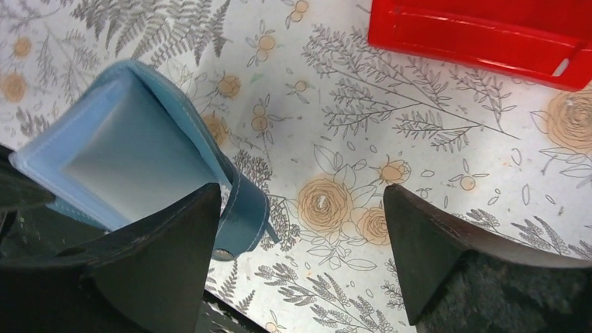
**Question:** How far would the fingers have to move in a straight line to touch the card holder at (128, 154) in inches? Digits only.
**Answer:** 3.4

